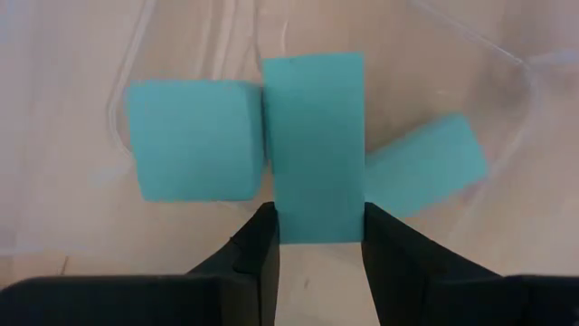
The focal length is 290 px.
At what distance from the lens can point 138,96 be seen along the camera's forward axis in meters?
0.066

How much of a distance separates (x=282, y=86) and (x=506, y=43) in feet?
0.382

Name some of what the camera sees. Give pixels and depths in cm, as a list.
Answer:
- teal block (315, 145): 9.1 cm

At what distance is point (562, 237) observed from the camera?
0.158 m

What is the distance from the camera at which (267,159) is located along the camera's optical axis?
0.311 feet

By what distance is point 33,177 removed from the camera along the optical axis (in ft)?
0.442

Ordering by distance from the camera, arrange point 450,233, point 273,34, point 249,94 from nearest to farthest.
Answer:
1. point 249,94
2. point 273,34
3. point 450,233

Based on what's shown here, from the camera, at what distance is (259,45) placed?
12.8 cm

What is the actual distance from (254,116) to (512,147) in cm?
13.8

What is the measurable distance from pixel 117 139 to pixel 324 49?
0.103 m

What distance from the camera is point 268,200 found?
0.435 ft

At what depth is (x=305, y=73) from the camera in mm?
88

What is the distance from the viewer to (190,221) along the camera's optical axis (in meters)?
0.143

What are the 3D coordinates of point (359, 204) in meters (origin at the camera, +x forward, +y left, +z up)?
(0.094, -0.022, -0.012)

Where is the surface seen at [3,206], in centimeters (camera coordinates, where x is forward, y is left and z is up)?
(13.7, 13.7, -1.9)

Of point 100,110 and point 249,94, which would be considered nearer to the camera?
point 249,94

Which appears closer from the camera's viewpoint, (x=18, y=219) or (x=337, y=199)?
(x=337, y=199)

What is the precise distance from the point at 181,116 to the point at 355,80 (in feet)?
0.167
